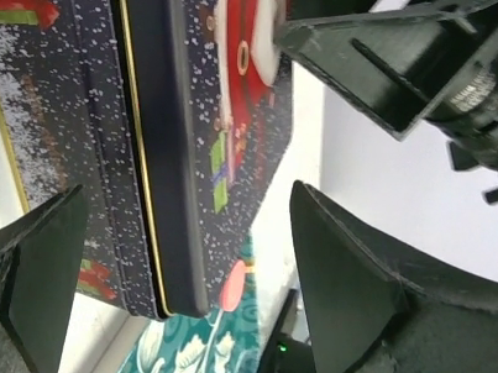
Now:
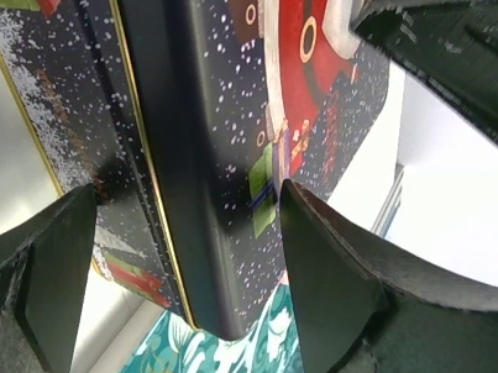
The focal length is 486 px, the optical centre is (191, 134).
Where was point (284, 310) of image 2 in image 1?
[228, 334]
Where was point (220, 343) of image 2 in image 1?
[177, 366]
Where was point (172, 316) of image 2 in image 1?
[139, 345]
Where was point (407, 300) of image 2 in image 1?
on the gripper
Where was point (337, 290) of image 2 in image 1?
on the gripper
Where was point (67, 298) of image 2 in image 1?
on the gripper
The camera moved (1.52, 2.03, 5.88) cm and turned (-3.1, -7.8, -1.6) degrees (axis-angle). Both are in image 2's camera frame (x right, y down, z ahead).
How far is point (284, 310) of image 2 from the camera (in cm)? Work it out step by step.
In image 1: (228, 334)
Lens distortion: small
Corrected for the turn = (228, 334) rotated by (3.1, 7.8, 1.6) degrees = (289, 309)
Disparity in x = 289 - 284 = 5 px, too small to triangulate
Estimated depth ≈ 38.3 cm
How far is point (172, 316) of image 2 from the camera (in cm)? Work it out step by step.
In image 1: (139, 345)
Lens distortion: small
Corrected for the turn = (139, 345) rotated by (3.1, 7.8, 1.6) degrees = (200, 313)
Disparity in x = 200 - 172 = 28 px
Pixels from centre = 200 - 191 = 9 px
Depth = (focal length · move right - pixels from centre · move ahead) / disparity = (486 · 1.52 - 9 · 5.88) / 28 = (738.72 - 52.92) / 28 = 685.8 / 28 = 24.5 cm
